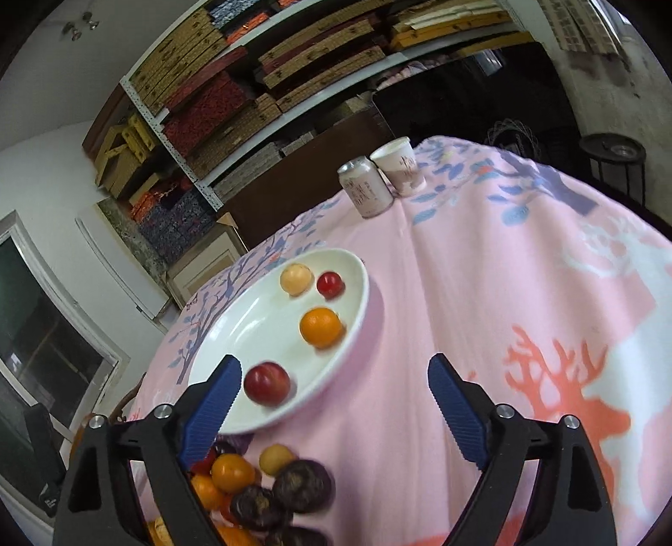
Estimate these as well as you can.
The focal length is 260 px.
[request] Need the closer of the wrinkled dark purple fruits located at (x=282, y=495) and the spot at (x=148, y=248) to the camera.
[reply] wrinkled dark purple fruits located at (x=282, y=495)
[request] Need the farther of the dark red plum located at (x=266, y=383) and the drink can located at (x=366, y=193) from the camera.
[reply] drink can
[request] Quick one: the spot at (x=553, y=290) nearer the lens than the spot at (x=228, y=188)? Reply YES or NO.
[reply] YES
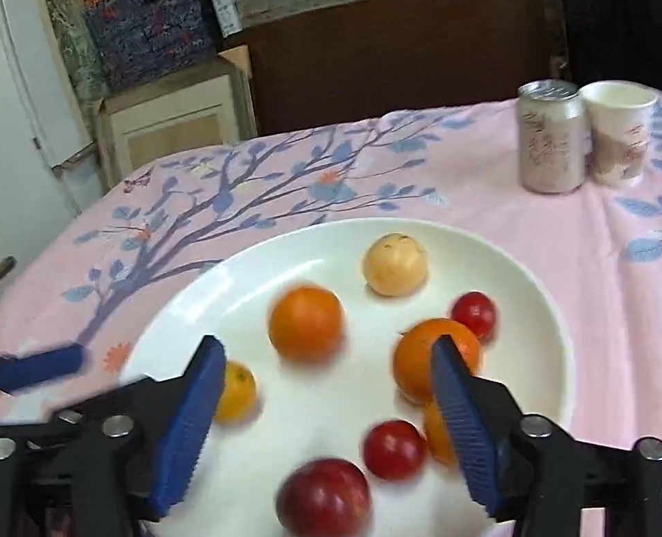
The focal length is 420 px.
[request] Need the closer of the pale yellow fruit located at (x=393, y=265) and the dark red plum located at (x=323, y=499) to the camera.
[reply] dark red plum
[request] Need the farther of the spot at (x=477, y=179) and the spot at (x=3, y=162) from the camera.
[reply] spot at (x=3, y=162)
[request] Quick one: the spot at (x=570, y=291) nearer the lens than the spot at (x=157, y=253)? Reply YES or NO.
[reply] YES
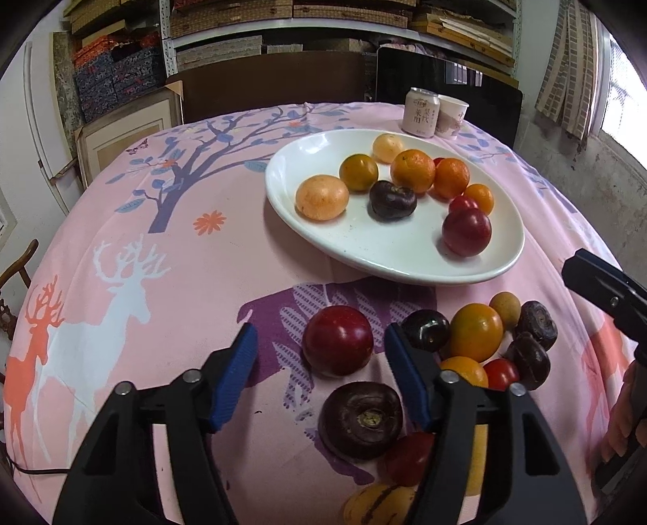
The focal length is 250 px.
[request] Need the closer of the spot at (x=132, y=342) and the spot at (x=144, y=236) to the camera.
[reply] spot at (x=132, y=342)
[request] Need the farther of the white plate located at (x=502, y=265) and the spot at (x=178, y=219) from the camera.
[reply] spot at (x=178, y=219)
[request] Quick one: the spot at (x=467, y=130) nearer the lens than the spot at (x=422, y=261)? Reply YES or NO.
[reply] NO
